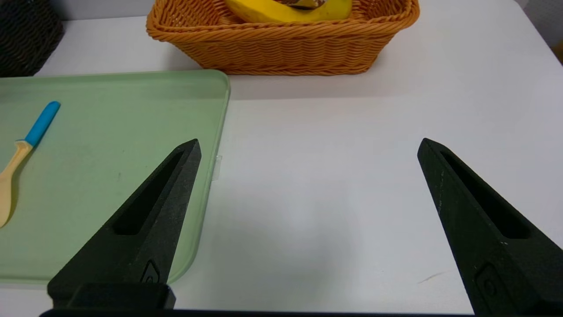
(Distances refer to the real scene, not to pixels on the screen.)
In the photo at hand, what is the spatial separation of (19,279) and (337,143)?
0.32m

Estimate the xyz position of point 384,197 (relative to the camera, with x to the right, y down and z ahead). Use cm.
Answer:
(9.5, 3.3, 26.9)

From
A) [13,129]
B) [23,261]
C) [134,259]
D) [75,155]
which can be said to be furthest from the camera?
[13,129]

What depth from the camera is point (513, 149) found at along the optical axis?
11.34 inches

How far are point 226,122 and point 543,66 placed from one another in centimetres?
39.4

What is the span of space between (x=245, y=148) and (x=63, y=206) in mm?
195

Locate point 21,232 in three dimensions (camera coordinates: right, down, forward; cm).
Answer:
(-25.7, 6.9, 27.8)

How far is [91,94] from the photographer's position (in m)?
0.39

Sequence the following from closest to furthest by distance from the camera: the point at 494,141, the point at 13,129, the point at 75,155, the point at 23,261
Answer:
the point at 23,261, the point at 494,141, the point at 75,155, the point at 13,129

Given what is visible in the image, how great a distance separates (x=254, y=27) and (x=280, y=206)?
0.594 ft

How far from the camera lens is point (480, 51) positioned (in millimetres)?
375

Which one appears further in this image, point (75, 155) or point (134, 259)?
point (75, 155)

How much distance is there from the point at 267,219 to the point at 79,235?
182mm

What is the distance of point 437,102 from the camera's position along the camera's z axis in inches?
13.04

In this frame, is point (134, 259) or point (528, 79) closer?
point (134, 259)

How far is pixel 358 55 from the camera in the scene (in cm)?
32.5

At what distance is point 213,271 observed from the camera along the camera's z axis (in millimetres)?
243

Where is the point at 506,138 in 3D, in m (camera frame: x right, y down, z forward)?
(0.233, -0.025, 0.295)

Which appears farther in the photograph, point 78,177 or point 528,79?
point 528,79

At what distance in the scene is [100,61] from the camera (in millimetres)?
430

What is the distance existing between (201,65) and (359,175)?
0.25m

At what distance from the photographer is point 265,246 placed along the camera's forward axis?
0.827 feet

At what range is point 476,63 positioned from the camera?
0.36m
